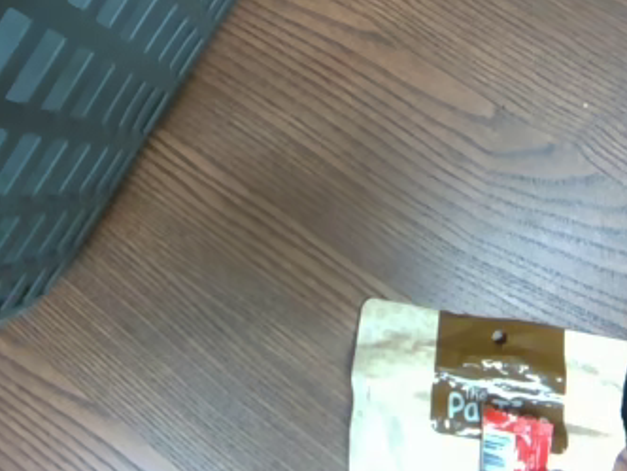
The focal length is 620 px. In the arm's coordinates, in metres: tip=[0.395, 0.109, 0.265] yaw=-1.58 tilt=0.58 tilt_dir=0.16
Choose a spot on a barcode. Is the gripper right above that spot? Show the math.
Barcode: at (499, 447)
Spot straight below the gripper: (341, 263)
Error right in the image: about 0.083 m
Error up in the image: about -0.090 m
Image right, in the arm's axes = (cos(yaw), sin(yaw)) = (cos(-1.58), sin(-1.58)) = (-0.009, -1.000)
Image up, in the arm's axes = (-sin(yaw), cos(yaw)) = (1.000, -0.009)
Move = error right * image right + error up * image up = 0.083 * (-0.009, -1.000) + (-0.090) * (1.000, -0.009) = (-0.091, -0.082) m
Target = tip + move = (0.395, 0.109) + (-0.091, -0.082) = (0.304, 0.027) m
Length of the move = sqrt((-0.091)^2 + (-0.082)^2) = 0.122 m
Lined up (within 0.02 m)? 0.122 >= 0.02, so no
